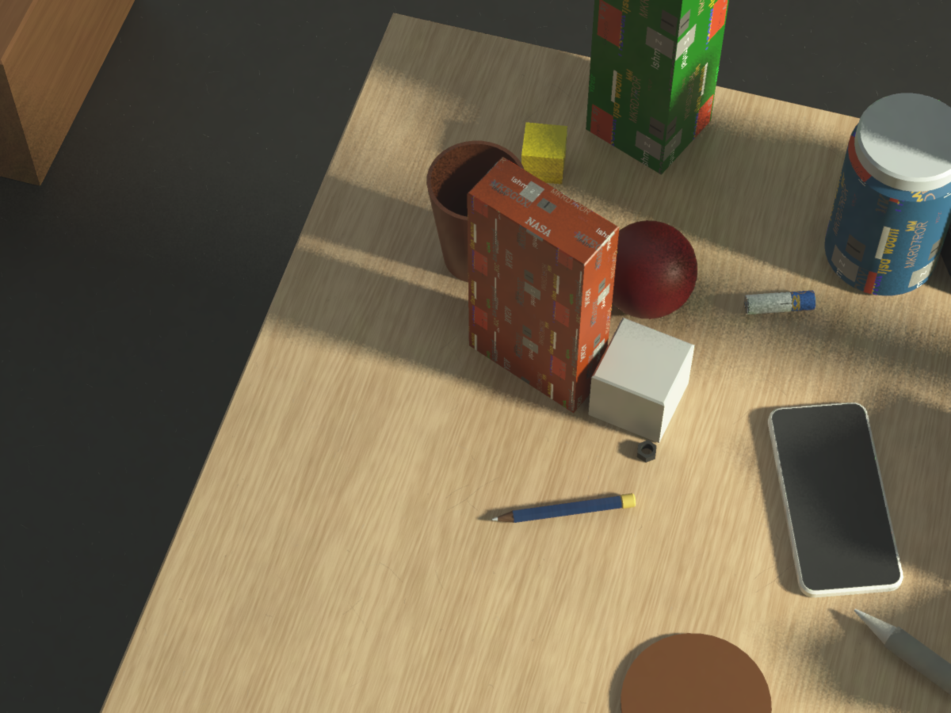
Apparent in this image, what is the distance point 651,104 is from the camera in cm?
150.2

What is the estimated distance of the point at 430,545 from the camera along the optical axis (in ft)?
4.578

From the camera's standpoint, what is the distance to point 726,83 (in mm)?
2764

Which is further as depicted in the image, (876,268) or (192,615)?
(876,268)

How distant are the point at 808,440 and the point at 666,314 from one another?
13.6 cm

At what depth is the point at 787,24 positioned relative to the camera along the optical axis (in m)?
2.819

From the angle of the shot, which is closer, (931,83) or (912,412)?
(912,412)

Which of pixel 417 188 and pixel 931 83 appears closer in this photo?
pixel 417 188

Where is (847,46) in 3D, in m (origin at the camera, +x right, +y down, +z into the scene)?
(0.508, -0.423, 2.798)

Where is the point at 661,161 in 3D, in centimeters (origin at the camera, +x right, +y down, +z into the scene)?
(14.0, -14.7, 154.6)

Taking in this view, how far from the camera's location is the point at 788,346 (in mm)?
1478

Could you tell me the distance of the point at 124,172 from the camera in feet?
8.823

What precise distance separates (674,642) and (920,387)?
0.271 m

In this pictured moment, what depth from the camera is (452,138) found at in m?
1.579

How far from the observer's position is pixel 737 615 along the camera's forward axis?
1367 mm

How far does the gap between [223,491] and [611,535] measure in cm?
26.9

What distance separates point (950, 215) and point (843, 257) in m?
0.085
